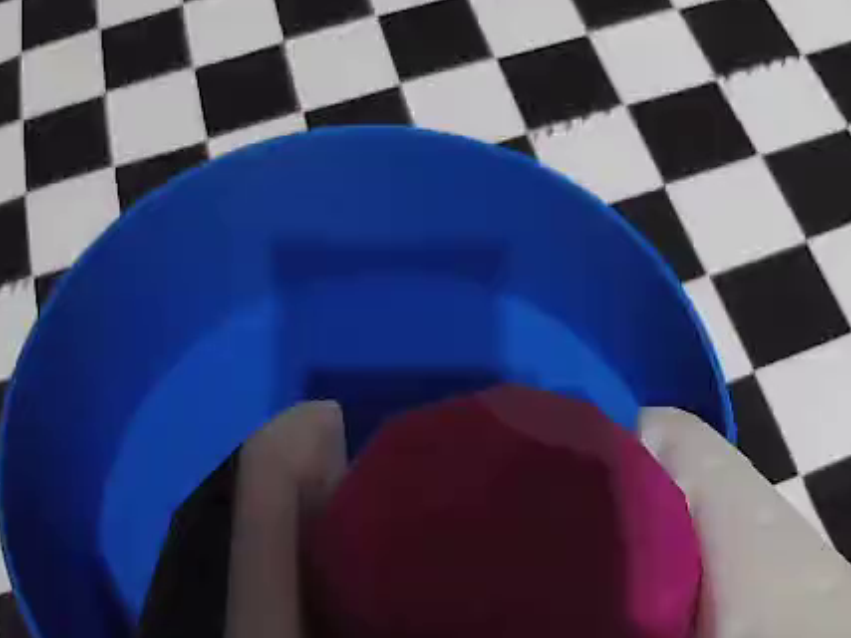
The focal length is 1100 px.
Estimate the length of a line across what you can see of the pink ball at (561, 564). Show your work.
Physical size ≈ 3.3 cm
Edge pixels: (309, 564), (700, 564)
Size in pixels = 700 - 309 = 391 px
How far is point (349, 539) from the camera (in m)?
0.086
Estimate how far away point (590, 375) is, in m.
0.187
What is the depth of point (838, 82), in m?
0.220
